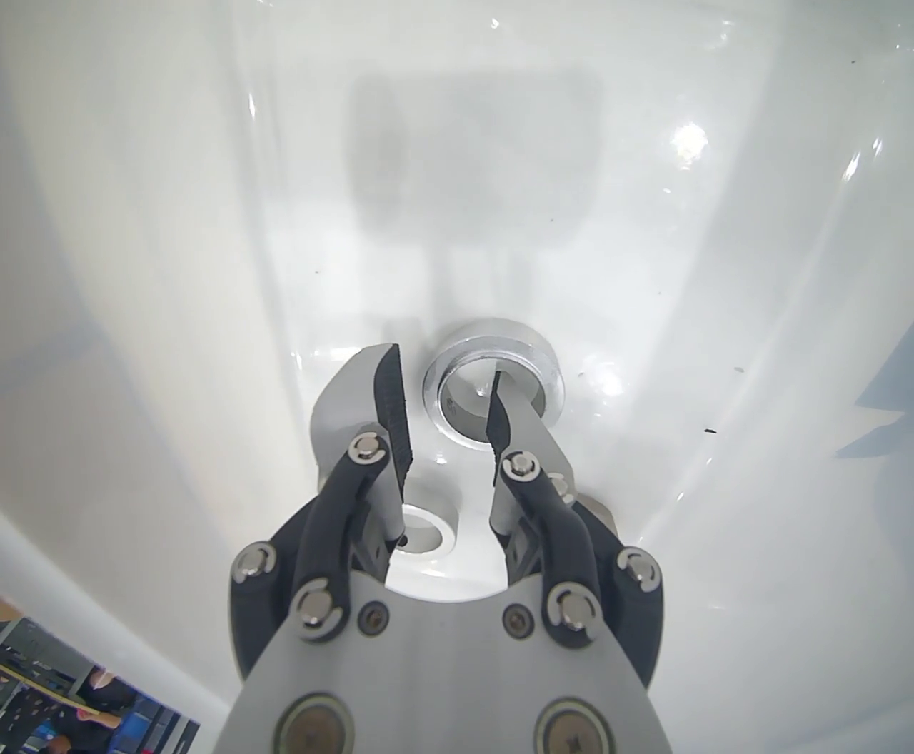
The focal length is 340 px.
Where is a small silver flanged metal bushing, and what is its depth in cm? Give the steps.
Location: (509, 346)
Endpoints: (425, 408), (556, 356)
Span in the image = sqrt((556 - 425)^2 + (408 - 356)^2) = 141 px
Actual span ≈ 5.1 cm
Depth = focal length * actual span / span in the image = 340 * 5.1 / 141 = 12.3 cm
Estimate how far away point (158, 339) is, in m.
0.146
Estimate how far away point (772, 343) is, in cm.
10.9
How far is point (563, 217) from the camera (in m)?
0.099
